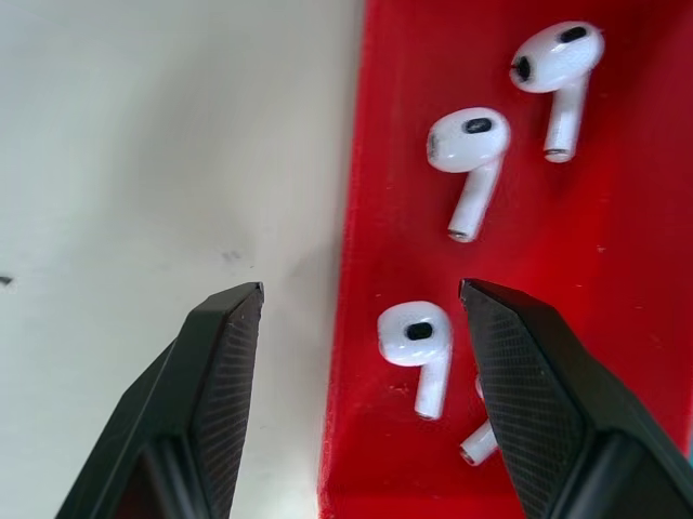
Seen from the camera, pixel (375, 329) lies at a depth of 5 inches.
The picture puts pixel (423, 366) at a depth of 4 inches.
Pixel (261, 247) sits 5 inches from the camera.
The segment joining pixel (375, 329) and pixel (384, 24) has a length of 3 inches.
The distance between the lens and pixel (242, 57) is 4 inches.
